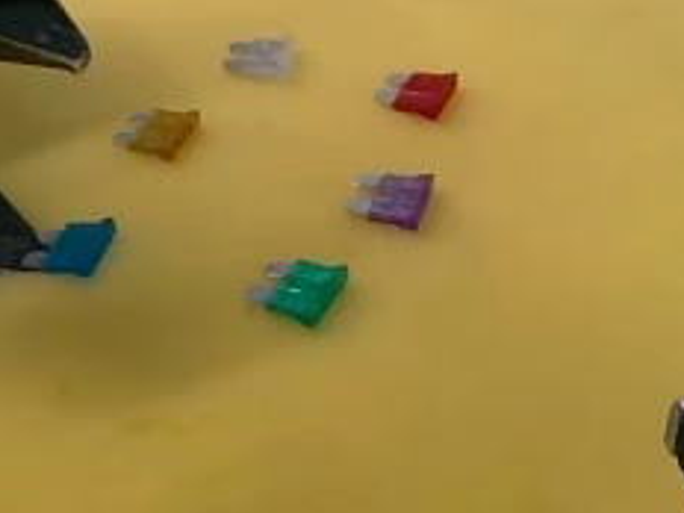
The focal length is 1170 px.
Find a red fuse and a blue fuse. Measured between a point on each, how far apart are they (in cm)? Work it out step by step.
Red fuse: at (423, 95), depth: about 32.2 cm
Blue fuse: at (81, 246), depth: about 28.0 cm
Offset across the image: about 10.2 cm
Depth offset = 32.2 - 28.0 = 4.2 cm
Straight-line distance = sqrt(offset across the image^2 + depth offset^2) = sqrt(10.2^2 + 4.2^2) = 11.0 cm
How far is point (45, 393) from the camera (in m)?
0.245
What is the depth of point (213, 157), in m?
0.307
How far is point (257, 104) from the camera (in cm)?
32.6
